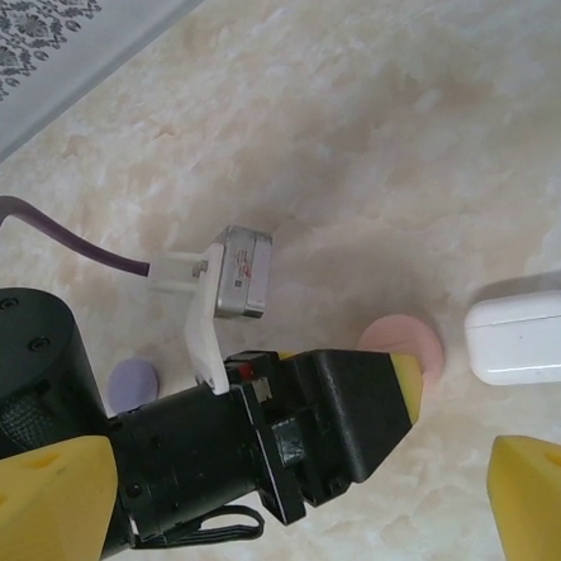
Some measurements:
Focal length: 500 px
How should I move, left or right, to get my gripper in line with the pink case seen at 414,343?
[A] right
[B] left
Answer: A
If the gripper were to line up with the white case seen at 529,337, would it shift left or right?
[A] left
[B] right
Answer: B
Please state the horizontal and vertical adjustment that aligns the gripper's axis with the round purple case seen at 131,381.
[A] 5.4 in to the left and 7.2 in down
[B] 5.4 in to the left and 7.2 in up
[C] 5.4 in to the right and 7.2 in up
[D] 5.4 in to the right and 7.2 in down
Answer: A
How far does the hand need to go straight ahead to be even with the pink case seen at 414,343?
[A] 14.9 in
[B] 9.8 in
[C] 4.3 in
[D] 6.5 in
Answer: D
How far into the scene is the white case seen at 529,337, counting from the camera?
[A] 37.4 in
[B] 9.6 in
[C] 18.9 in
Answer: B
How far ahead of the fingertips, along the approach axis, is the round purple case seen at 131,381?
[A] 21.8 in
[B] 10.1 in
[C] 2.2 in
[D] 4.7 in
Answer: B
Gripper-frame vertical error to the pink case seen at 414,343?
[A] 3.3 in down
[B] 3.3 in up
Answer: A
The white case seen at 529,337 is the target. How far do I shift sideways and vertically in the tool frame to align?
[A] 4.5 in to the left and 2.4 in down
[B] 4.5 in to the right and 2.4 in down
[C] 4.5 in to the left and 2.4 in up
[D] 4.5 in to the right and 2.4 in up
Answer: B
